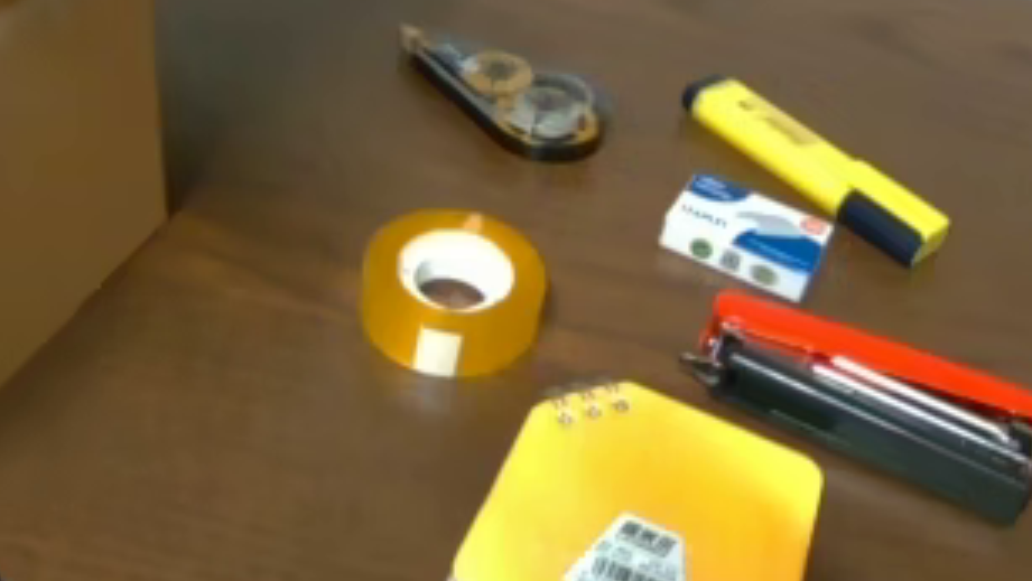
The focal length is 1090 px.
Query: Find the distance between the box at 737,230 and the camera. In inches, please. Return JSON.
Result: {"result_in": 14.5}
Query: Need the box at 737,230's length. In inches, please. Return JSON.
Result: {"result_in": 2.0}
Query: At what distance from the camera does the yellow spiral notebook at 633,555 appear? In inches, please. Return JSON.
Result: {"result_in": 10.5}
